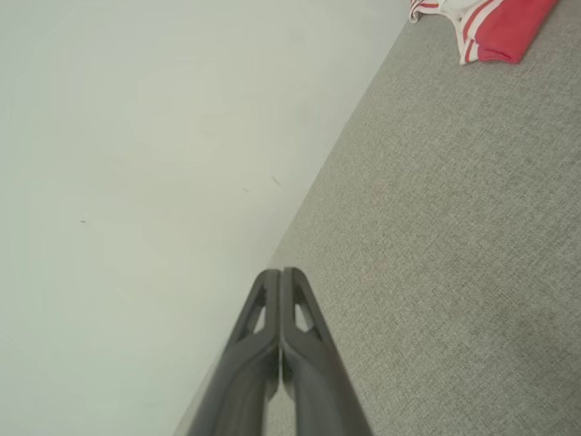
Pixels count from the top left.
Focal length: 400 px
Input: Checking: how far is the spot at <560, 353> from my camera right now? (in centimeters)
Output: Around 14.1cm.
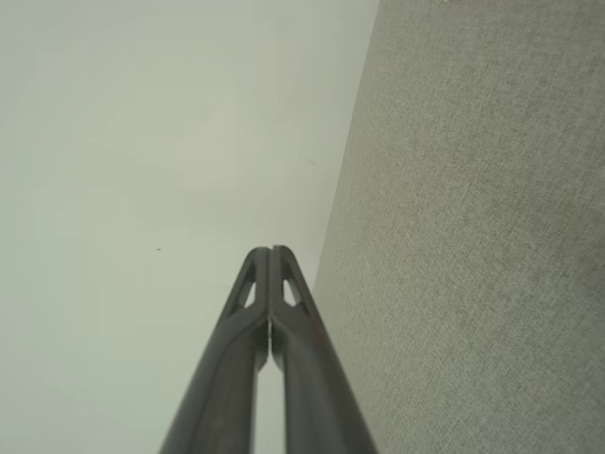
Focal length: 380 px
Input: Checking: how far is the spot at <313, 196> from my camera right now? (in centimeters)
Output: Around 63.2cm.
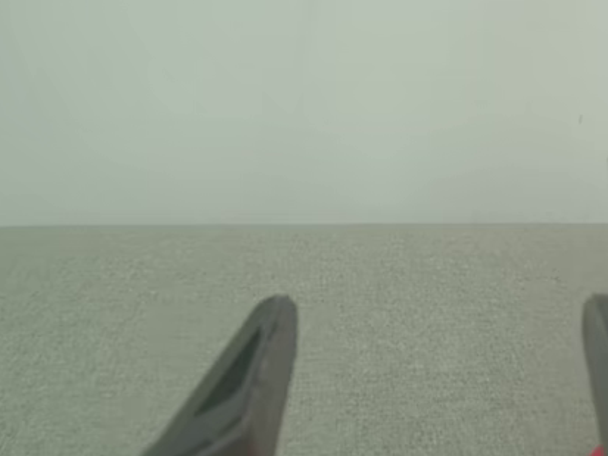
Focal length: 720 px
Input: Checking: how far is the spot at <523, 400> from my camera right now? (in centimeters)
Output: Around 28.3cm.
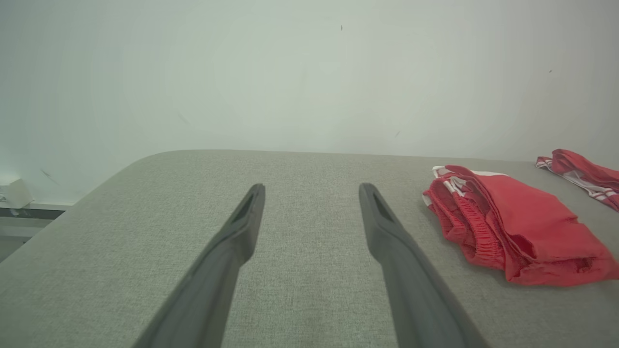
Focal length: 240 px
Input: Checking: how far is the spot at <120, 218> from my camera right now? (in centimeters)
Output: Around 28.6cm.
